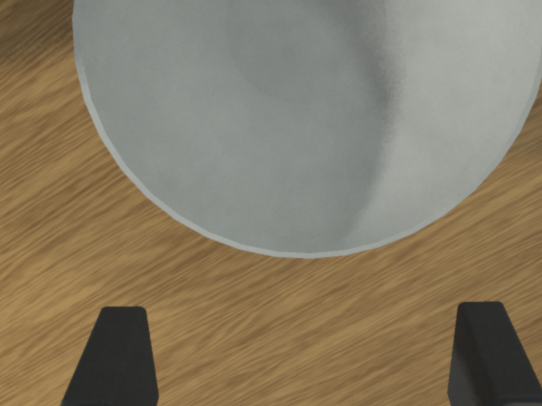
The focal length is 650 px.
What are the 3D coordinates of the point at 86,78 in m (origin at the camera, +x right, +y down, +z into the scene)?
(-0.074, -0.051, 0.266)

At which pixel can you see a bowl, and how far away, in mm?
[309, 92], 329 mm

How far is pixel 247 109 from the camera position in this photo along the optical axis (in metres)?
0.330

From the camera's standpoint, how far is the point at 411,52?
31.7 cm

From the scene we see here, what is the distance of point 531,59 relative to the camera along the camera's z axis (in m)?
0.271

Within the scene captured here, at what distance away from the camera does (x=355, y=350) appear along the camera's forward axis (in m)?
0.416

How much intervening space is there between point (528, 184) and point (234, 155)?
167mm

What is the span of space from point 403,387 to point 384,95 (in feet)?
0.682

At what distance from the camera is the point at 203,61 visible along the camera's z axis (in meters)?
0.318

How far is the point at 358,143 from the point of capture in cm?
33.3

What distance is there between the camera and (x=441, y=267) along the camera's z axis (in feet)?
1.269

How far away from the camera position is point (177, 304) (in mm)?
395

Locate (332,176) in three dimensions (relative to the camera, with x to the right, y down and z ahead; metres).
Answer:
(0.032, -0.013, 0.332)

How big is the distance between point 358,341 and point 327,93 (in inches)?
6.62
